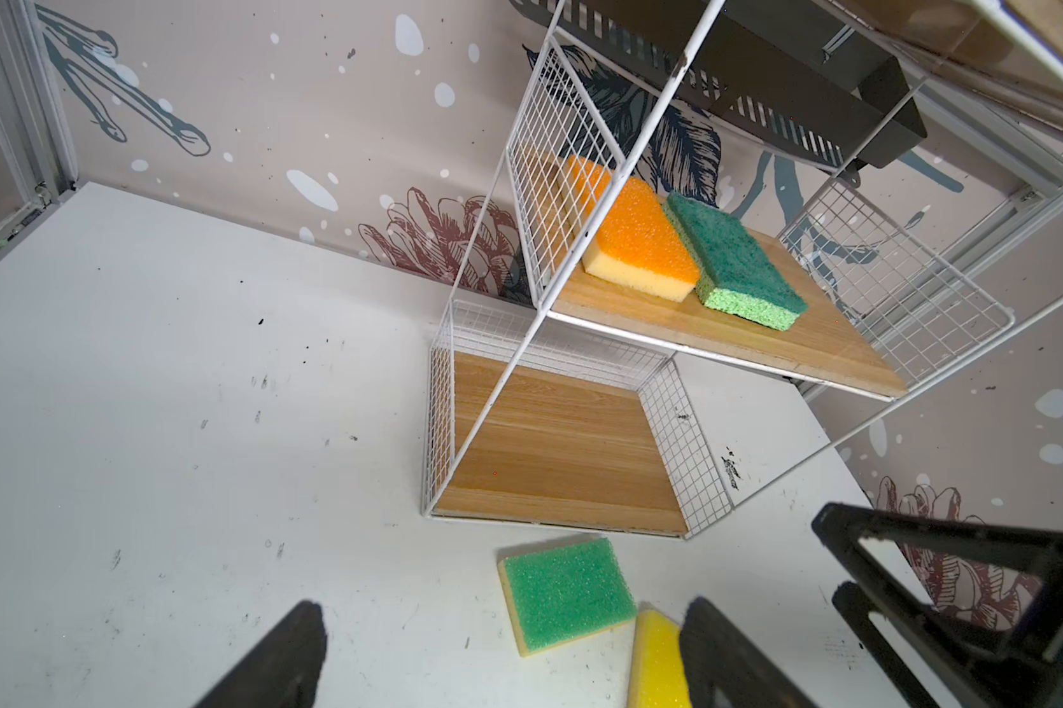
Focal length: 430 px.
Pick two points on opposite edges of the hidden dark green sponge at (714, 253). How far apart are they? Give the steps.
Actual size ≈ 12.2 cm
Edge pixels: (668, 196), (774, 328)
Size in pixels = √((774 − 668)² + (328 − 196)²) = 169 px
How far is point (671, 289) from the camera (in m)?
0.26
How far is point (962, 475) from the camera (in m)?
0.63
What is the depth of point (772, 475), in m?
0.63
